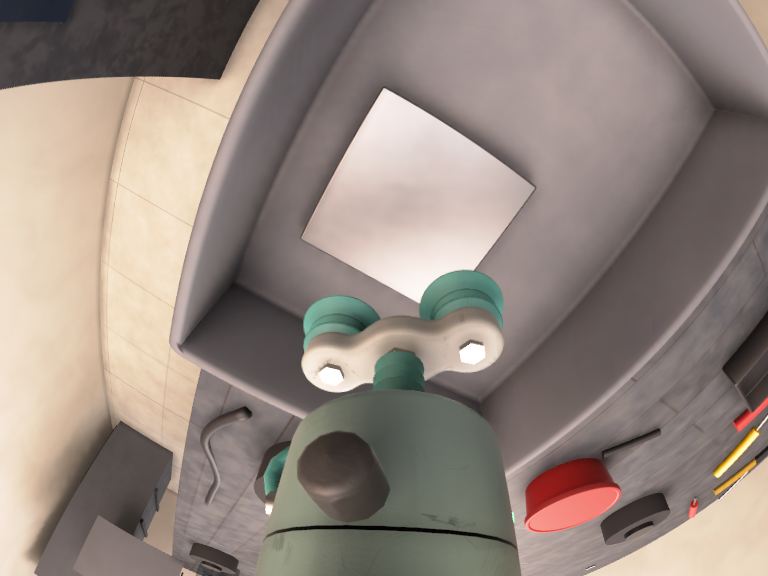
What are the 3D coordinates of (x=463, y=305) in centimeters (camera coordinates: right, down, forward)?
(2.6, 0.6, 11.1)

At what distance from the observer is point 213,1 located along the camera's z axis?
0.530 metres

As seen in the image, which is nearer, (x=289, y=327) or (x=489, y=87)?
(x=489, y=87)

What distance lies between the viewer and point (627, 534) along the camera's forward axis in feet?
1.584

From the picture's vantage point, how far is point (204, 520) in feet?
2.069

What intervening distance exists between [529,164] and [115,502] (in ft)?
8.228

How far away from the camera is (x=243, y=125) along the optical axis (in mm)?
128

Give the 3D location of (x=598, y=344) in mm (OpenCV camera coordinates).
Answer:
(161, 42, 220)

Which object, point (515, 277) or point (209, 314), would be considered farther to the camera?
point (515, 277)

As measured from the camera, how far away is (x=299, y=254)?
257mm

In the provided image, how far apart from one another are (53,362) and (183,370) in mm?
659

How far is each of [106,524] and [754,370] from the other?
91.66 inches

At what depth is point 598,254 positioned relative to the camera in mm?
240

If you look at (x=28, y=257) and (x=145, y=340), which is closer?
(x=28, y=257)

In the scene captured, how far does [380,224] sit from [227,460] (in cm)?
44.3

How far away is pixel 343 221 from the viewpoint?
0.748 feet

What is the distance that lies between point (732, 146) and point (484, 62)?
20.1 cm

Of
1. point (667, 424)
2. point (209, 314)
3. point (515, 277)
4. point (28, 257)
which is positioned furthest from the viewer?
point (28, 257)

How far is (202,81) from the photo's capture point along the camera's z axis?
811mm

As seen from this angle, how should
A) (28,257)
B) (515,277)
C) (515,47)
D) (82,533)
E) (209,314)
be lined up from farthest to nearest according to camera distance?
(82,533)
(28,257)
(515,277)
(209,314)
(515,47)

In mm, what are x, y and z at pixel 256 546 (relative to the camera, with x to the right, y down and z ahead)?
(-339, 688, 686)

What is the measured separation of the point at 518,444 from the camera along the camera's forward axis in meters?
0.244

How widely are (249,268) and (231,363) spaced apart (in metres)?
0.088
